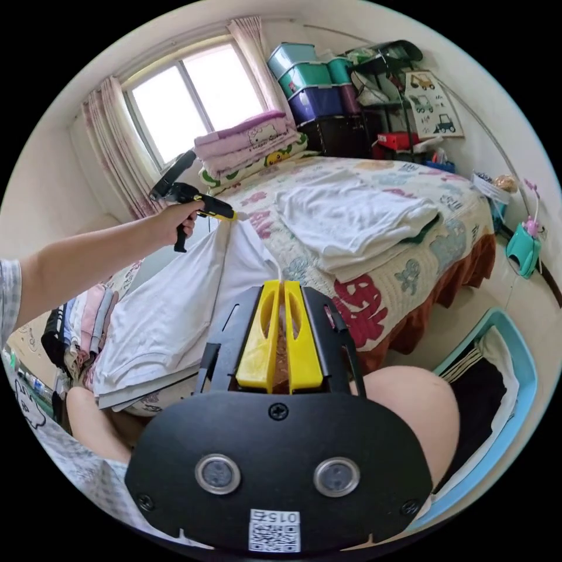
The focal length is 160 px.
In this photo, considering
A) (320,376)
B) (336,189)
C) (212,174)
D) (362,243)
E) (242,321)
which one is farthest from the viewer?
(212,174)

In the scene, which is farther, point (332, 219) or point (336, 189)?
point (336, 189)

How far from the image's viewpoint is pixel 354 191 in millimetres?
381

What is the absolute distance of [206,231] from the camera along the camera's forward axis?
1.918 ft

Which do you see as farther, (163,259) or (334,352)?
(163,259)

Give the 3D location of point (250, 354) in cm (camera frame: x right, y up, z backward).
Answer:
(-1.4, -3.1, -7.0)

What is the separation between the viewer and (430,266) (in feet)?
0.770

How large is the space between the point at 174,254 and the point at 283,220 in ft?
1.393

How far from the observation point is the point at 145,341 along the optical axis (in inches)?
10.33

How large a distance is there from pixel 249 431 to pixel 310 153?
5.355ft

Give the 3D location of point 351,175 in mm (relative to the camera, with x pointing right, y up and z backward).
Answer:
(223, 349, -434)

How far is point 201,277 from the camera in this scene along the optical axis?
326 millimetres

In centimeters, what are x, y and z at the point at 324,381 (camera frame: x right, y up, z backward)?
(1.8, -4.0, -6.0)

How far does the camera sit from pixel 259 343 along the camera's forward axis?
7.4 cm

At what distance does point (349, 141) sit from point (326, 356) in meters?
1.904

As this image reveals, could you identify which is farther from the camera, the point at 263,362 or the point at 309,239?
the point at 309,239

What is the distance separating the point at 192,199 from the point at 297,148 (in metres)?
1.325

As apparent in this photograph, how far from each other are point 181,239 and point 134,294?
11.19 inches

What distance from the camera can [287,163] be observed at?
1098mm

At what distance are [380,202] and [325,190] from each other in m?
0.157

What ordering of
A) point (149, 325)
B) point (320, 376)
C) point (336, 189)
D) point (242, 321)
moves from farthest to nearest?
1. point (336, 189)
2. point (149, 325)
3. point (242, 321)
4. point (320, 376)

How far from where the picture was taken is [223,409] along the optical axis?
0.044m

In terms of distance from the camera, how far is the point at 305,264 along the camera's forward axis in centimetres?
30.2
